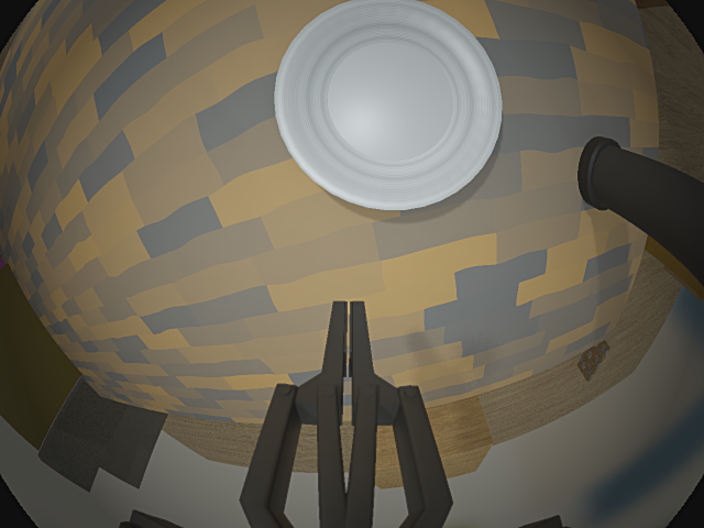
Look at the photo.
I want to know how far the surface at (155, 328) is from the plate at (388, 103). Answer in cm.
45 cm
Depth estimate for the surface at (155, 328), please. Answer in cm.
32 cm
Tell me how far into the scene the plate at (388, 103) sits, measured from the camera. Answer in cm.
18 cm
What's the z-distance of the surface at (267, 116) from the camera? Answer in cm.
19 cm
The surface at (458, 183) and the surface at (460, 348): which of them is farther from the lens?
The surface at (460, 348)
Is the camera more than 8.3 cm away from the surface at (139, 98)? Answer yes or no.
Yes
